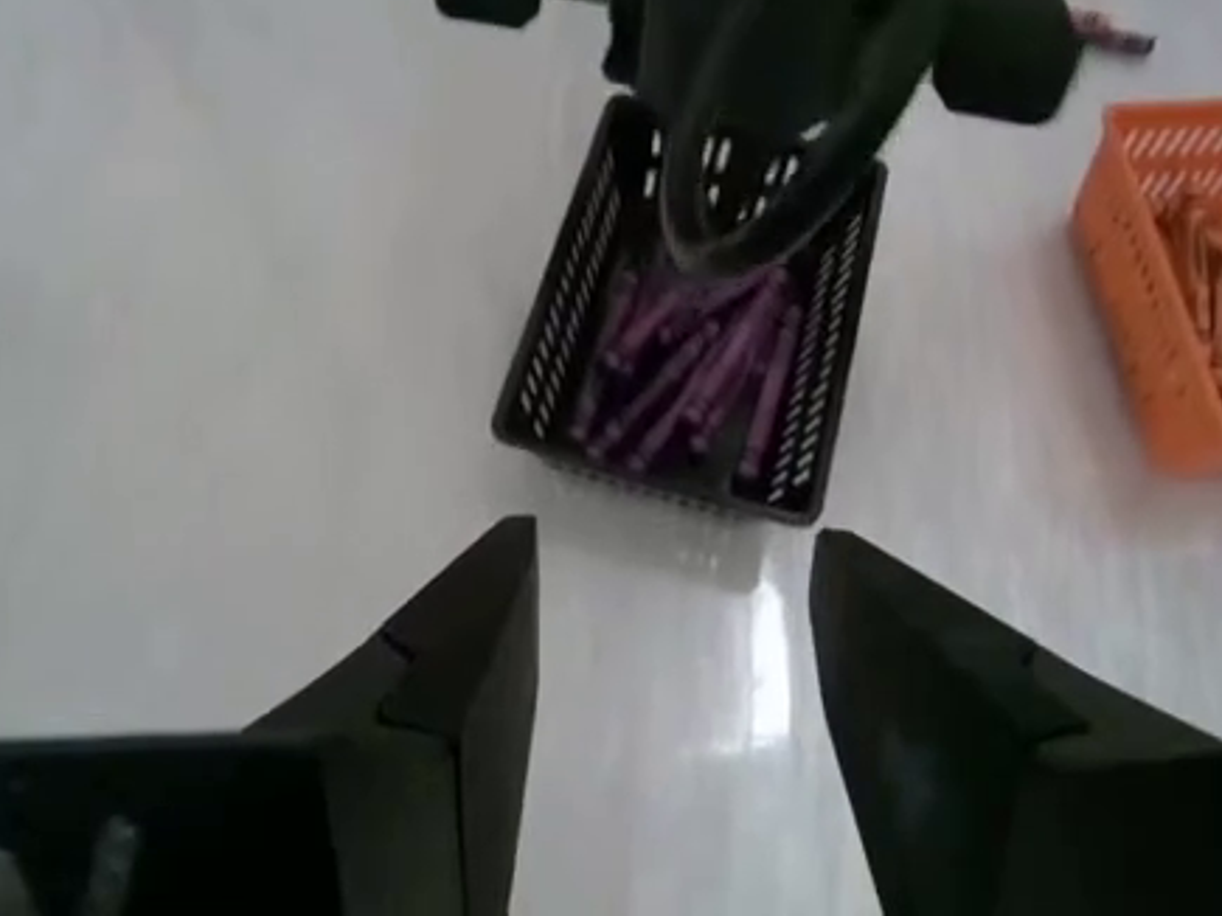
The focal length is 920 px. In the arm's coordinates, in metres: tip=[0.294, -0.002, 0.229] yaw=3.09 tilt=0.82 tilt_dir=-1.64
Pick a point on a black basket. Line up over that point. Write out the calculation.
Black basket: at (613, 217)
Where the gripper would land: (603, 766)
Offset right in the image ≈ 0.004 m
Offset up in the image ≈ 0.215 m
Image right, in the arm's axes = (cos(yaw), sin(yaw)) = (cos(3.09), sin(3.09)) = (-0.999, 0.052)
Image up, in the arm's axes = (-sin(yaw), cos(yaw)) = (-0.052, -0.999)
Move = offset right × image right + offset up × image up = 0.004 × (-0.999, 0.052) + 0.215 × (-0.052, -0.999) = (-0.015, -0.215) m
Target = tip + move = (0.294, -0.002) + (-0.015, -0.215) = (0.279, -0.217) m
Distance to move = √((-0.015)² + (-0.215)²) = 0.216 m
Lined up already (within 0.02 m)? 0.216 ≥ 0.02, so no
